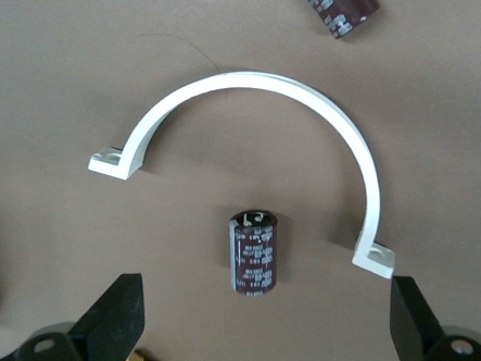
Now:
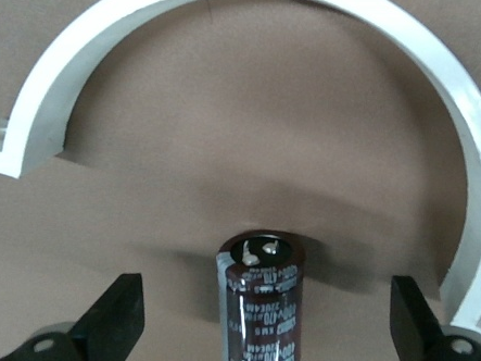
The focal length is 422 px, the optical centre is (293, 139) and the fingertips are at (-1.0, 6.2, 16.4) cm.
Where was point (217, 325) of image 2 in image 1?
[229, 264]
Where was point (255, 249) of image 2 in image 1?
[250, 218]
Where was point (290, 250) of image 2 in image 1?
[269, 219]
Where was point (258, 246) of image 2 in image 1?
[252, 217]
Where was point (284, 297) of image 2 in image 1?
[265, 243]
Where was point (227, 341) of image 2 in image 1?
[234, 268]
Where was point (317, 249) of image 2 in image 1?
[286, 220]
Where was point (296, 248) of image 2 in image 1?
[272, 218]
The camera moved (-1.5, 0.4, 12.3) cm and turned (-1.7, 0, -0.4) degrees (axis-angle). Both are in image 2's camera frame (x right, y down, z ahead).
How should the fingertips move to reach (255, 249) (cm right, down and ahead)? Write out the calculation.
Match in image 1: (250, 218)
Lens distortion: small
Without the rotation = (250, 218) rotated by (1.7, 0, 0.4) degrees = (250, 205)
Disparity in y = 205 - 249 = -44 px
Pixels from centre = 205 - 139 = 66 px
Depth = (focal length × move down - pixels from centre × move ahead) / disparity = (422 × 0.4 - 66 × 12.3) / (-44) = (168.8 - 811.8) / (-44) = -643 / (-44) = 14.6 cm
Right of the camera = (x - centre x) × depth / focal length = (255 - 293) × 14.6 / 422 = -1.3 cm
Down from the camera = (y - centre y) × depth / focal length = (249 - 139) × 14.6 / 422 = 3.8 cm
From the fingertips = (right, down, depth) - fingertips = (-1.3, 3.8, 14.6) - (-1.0, 6.2, 16.4) = (-0.3, -2.4, -1.8) cm
Would closing now pinch that exact spot? no
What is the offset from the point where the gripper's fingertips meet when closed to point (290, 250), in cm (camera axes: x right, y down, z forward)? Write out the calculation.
Match in image 1: (269, 219)
Lens distortion: small
Without the rotation = (269, 219) rotated by (1.7, 0, 0.4) degrees = (269, 206)
Disparity in y = 206 - 250 = -44 px
Pixels from centre = 206 - 139 = 67 px
Depth = (focal length × move down - pixels from centre × move ahead) / disparity = (422 × 0.4 - 67 × 12.3) / (-44) = (168.8 - 824.1) / (-44) = -655.3 / (-44) = 14.9 cm
Right of the camera = (x - centre x) × depth / focal length = (290 - 293) × 14.9 / 422 = -0.1 cm
Down from the camera = (y - centre y) × depth / focal length = (250 - 139) × 14.9 / 422 = 3.9 cm
From the fingertips = (right, down, depth) - fingertips = (-0.1, 3.9, 14.9) - (-1.0, 6.2, 16.4) = (0.9, -2.3, -1.5) cm
Would closing now pinch that exact spot? no
